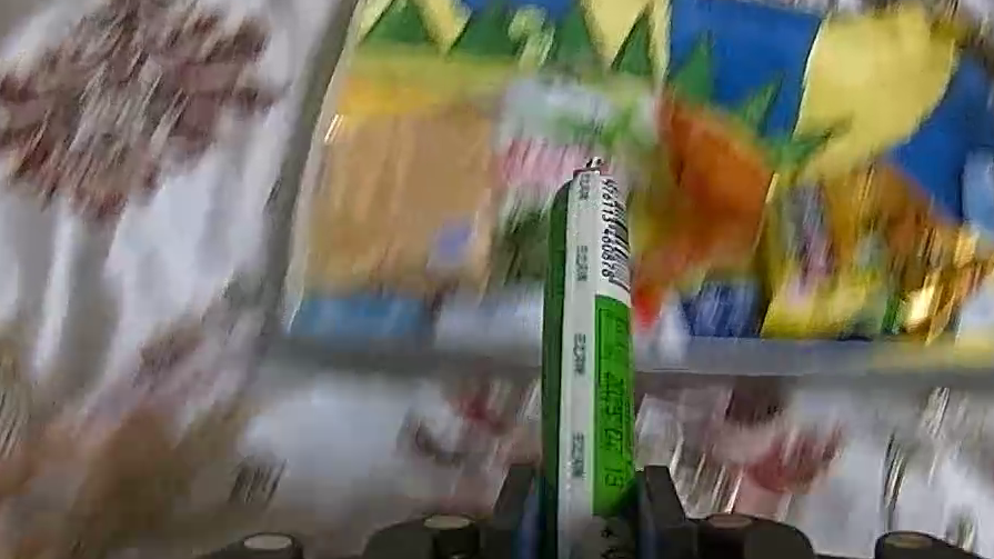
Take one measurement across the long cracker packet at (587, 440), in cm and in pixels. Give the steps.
Physical span ≈ 1.6 cm
Edges: (543, 440), (633, 440)
Span in the image = 633 − 543 = 90 px
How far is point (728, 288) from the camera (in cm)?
34.2
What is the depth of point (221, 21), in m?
0.394
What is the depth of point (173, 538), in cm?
22.4
